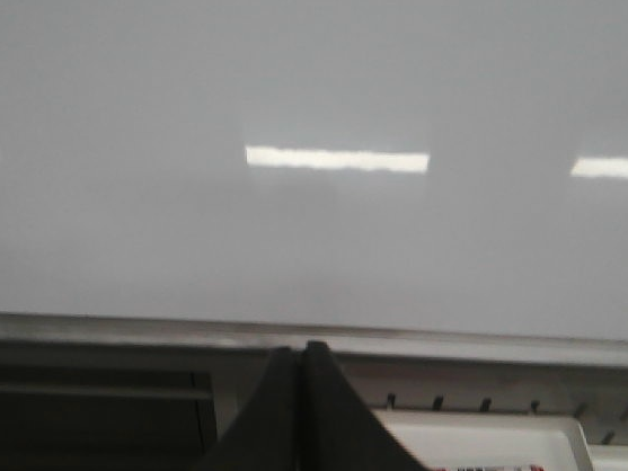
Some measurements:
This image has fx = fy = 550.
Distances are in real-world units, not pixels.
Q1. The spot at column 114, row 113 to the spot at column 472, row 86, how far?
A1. 219 mm.

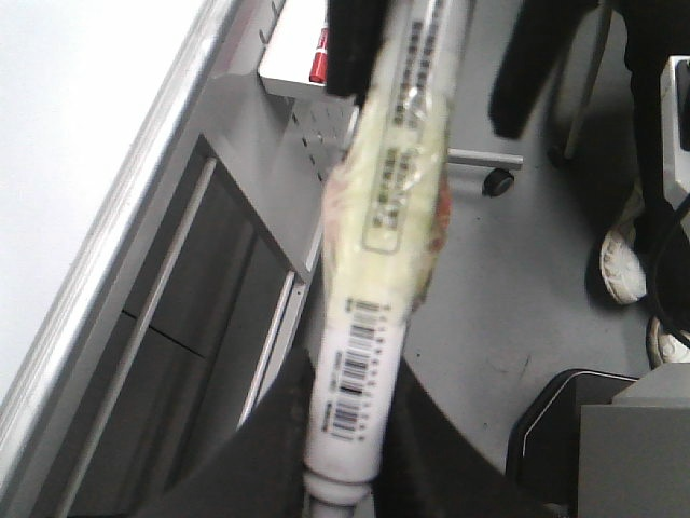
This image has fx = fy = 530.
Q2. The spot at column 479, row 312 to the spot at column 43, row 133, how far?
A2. 934 mm.

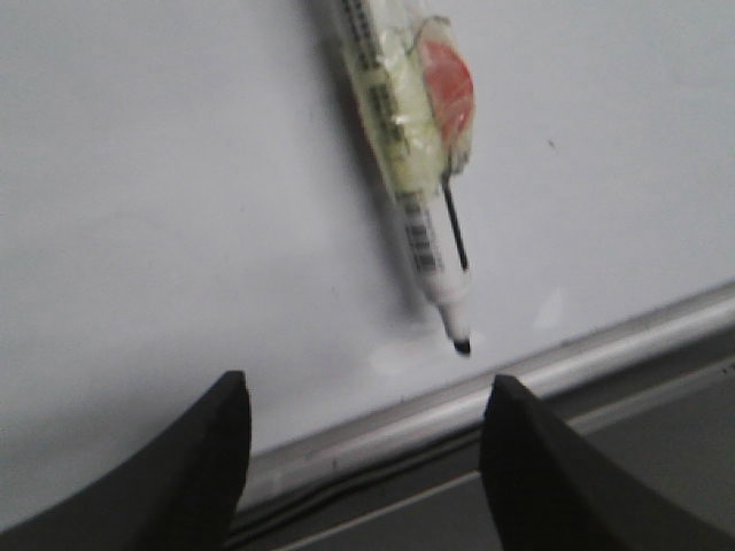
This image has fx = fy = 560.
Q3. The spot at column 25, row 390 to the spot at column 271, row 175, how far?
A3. 89 mm.

